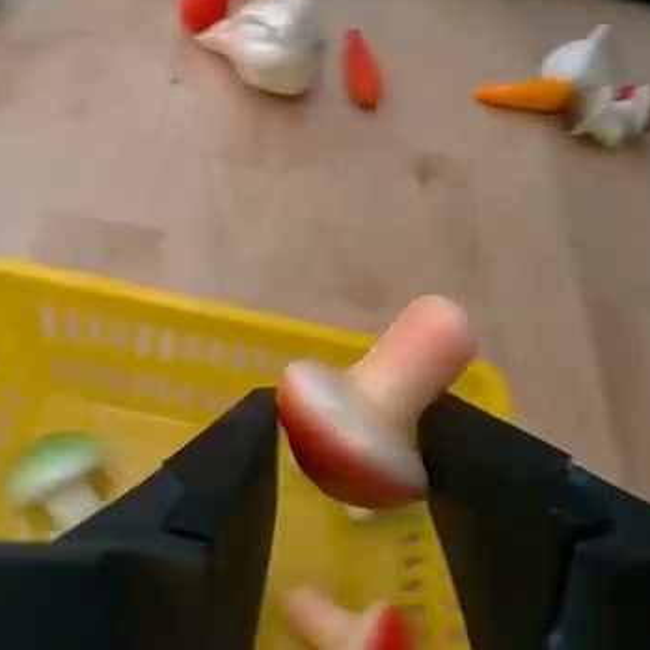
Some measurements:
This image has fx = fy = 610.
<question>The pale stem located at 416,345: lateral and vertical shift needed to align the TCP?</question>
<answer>1.0 centimetres to the right, 1.7 centimetres up</answer>
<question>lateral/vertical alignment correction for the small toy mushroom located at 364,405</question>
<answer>0.1 centimetres to the right, 1.0 centimetres up</answer>
